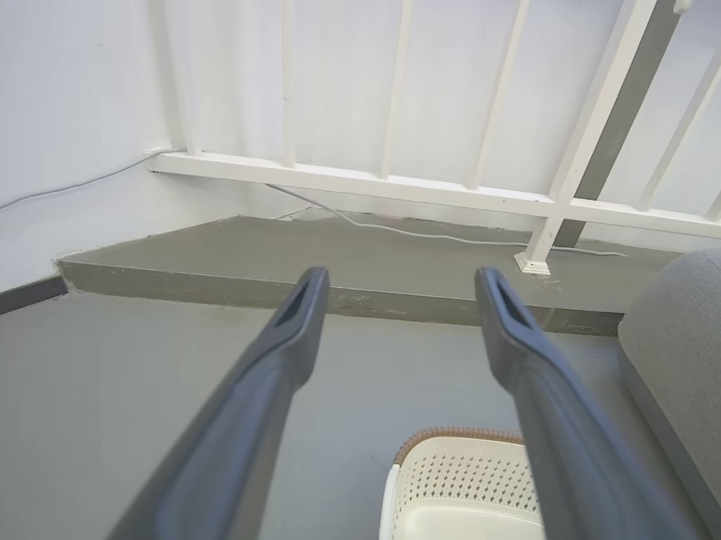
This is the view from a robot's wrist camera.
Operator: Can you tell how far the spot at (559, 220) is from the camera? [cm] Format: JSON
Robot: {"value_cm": 78.8}
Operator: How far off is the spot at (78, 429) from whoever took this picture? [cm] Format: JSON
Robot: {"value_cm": 55.8}
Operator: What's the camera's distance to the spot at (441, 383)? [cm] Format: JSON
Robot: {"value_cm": 67.5}
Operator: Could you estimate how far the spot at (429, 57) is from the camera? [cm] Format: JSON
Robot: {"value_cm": 80.3}
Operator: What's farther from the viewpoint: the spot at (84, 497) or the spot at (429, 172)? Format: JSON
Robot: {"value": "spot at (429, 172)"}
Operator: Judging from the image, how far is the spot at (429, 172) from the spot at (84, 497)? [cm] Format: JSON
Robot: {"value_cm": 90.4}
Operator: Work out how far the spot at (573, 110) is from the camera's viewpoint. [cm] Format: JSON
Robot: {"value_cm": 87.6}
